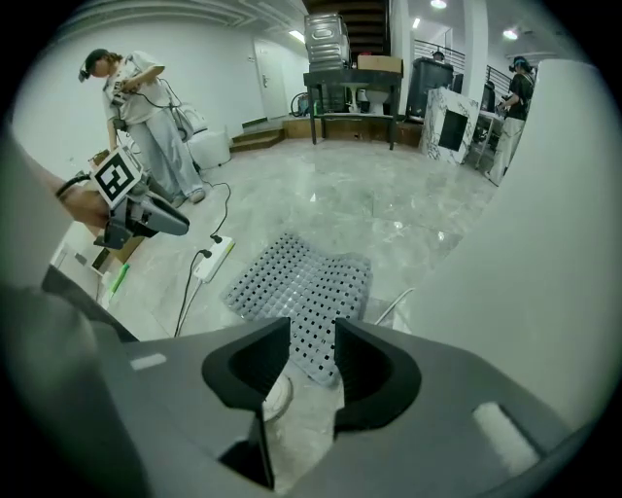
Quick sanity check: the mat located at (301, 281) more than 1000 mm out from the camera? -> No
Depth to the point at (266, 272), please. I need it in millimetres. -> 477 mm
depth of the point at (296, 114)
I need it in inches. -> 92.1 in
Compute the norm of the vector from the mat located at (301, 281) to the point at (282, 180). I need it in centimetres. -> 80.6 cm
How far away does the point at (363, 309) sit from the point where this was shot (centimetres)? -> 40.4 cm
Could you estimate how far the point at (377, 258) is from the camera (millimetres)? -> 514 mm
